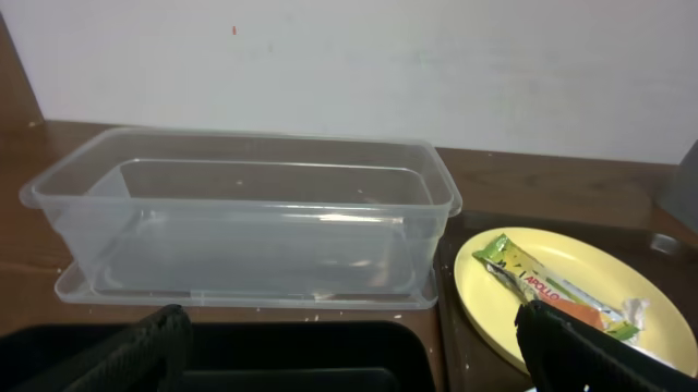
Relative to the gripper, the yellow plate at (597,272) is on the right.
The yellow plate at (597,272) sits 344 millimetres from the camera.
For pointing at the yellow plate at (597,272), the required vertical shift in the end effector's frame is down.
